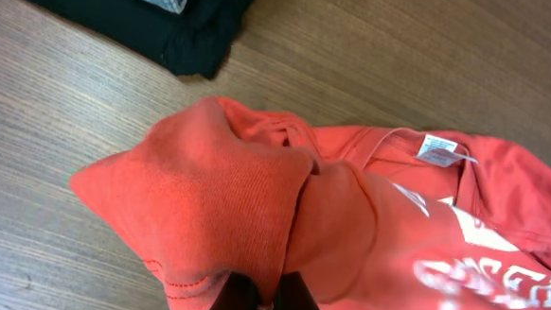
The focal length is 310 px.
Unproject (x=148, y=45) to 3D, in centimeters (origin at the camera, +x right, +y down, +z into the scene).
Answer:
(-9.1, -7.8, 21.7)

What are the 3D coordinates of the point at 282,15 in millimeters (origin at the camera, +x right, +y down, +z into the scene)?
(6, -118, 260)

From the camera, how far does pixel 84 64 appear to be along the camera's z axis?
0.736 feet

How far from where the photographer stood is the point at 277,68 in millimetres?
258

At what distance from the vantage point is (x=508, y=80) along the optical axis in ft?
1.02

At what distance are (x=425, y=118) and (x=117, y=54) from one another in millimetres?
270

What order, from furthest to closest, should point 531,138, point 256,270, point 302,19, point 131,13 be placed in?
point 531,138 → point 302,19 → point 131,13 → point 256,270

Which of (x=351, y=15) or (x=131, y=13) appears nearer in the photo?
(x=131, y=13)

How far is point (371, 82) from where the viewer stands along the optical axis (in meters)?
0.28

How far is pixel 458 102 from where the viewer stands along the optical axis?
0.976ft

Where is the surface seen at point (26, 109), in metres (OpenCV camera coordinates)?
(-0.179, -0.033, 0.215)

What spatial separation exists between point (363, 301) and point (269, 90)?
0.612ft

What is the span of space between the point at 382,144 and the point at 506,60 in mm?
171

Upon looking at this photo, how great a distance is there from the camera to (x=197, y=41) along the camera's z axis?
0.724 feet

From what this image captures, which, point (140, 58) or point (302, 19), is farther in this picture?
point (302, 19)

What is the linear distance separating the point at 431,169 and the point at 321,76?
0.13 meters

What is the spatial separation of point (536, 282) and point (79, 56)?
43.5cm

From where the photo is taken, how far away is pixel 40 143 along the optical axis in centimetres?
21.6

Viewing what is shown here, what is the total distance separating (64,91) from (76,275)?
0.14m

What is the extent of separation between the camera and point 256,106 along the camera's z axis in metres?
0.25

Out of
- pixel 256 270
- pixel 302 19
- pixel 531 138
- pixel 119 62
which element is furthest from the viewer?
pixel 531 138

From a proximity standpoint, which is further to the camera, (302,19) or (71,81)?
(302,19)

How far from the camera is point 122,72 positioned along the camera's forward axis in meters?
0.23
